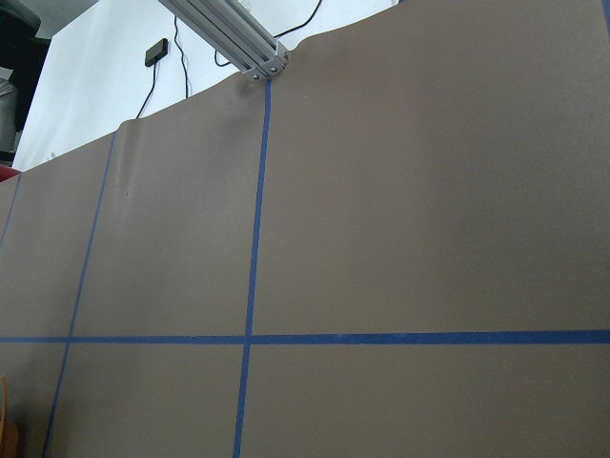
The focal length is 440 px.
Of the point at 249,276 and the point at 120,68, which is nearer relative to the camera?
the point at 249,276

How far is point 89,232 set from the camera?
80.4 cm

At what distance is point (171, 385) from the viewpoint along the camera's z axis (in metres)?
0.568

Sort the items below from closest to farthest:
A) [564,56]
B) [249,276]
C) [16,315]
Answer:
1. [564,56]
2. [249,276]
3. [16,315]

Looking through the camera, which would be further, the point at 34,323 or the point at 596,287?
the point at 34,323

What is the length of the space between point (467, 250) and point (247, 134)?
0.360 m

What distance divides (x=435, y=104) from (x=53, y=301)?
737mm

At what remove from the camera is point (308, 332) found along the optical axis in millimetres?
474

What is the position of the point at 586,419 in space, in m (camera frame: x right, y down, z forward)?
(0.204, 0.139, 0.317)

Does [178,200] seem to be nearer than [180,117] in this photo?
Yes

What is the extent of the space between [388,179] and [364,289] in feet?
0.394

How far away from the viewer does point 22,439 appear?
2.395 ft

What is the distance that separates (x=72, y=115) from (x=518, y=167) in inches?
49.91

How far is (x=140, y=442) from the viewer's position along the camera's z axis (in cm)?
57.0

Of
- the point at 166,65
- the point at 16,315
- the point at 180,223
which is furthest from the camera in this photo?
the point at 166,65

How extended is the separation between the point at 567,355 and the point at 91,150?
0.888 m

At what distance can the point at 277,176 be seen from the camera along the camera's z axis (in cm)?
57.0

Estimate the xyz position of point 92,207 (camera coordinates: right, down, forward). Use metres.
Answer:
(-0.398, -0.037, 0.824)

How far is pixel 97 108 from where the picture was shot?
47.16 inches

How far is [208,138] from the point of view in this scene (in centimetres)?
68.0

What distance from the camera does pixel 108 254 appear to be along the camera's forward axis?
0.747 meters

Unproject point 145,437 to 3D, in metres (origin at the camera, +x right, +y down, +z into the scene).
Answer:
(-0.207, 0.271, 0.567)

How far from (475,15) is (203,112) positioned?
0.422 meters
